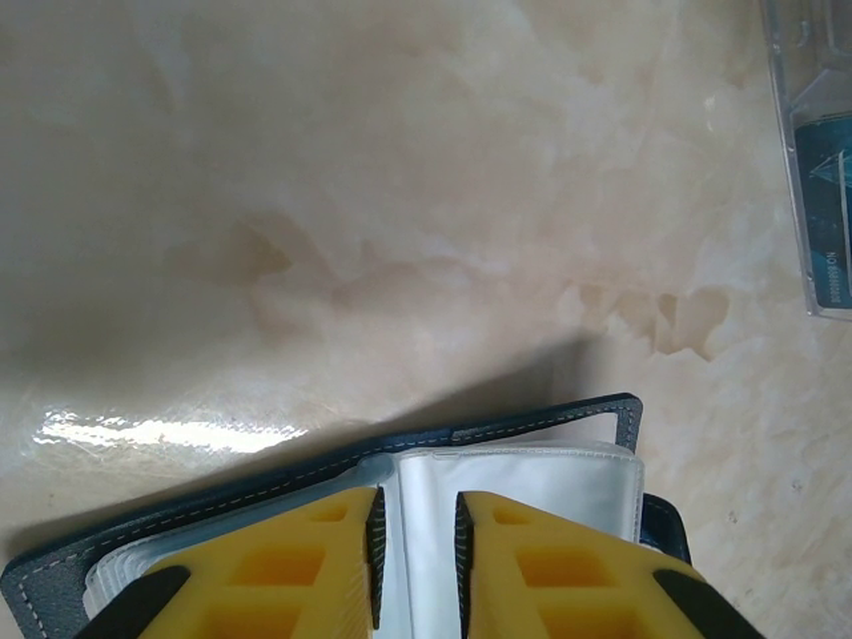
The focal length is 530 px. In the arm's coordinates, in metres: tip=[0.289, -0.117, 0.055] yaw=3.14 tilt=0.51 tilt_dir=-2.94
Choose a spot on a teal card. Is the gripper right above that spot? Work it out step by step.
Teal card: pixel (826, 201)
Spot straight below the gripper: (337, 409)
Offset right in the picture ≈ 0.177 m
Offset up in the picture ≈ 0.042 m
Picture right, in the arm's axes = (cos(yaw), sin(yaw)) = (cos(3.14), sin(3.14)) = (-1.000, 0.002)
Picture up, in the arm's axes = (-sin(yaw), cos(yaw)) = (-0.002, -1.000)
Move = offset right · picture right + offset up · picture up = 0.177 · (-1.000, 0.002) + 0.042 · (-0.002, -1.000) = (-0.177, -0.042) m
Goal = tip + move = (0.289, -0.117) + (-0.177, -0.042) = (0.112, -0.159) m
Length of the move = √((-0.177)² + (-0.042)²) = 0.182 m
Lined up (within 0.02 m)? 0.182 ≥ 0.02, so no
